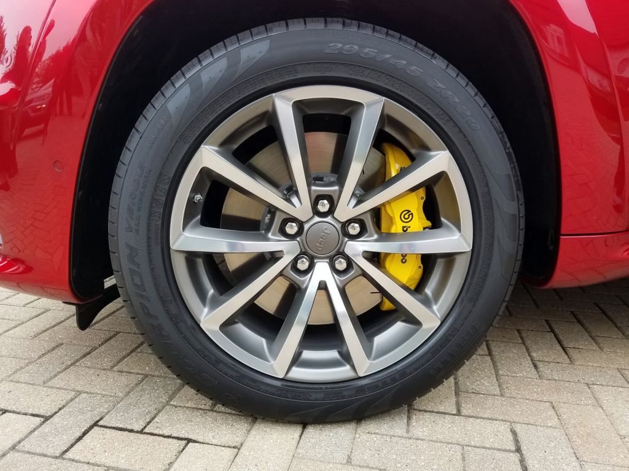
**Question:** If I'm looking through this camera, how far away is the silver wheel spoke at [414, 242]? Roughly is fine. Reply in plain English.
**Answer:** In camera coordinates, the silver wheel spoke at [414, 242] has a depth of 97 cm.

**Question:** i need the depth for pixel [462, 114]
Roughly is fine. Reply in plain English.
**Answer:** In camera coordinates, pixel [462, 114] has a depth of 93 cm.

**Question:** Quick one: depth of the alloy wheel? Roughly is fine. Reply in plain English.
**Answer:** The distance from the camera to the alloy wheel is 98 cm.

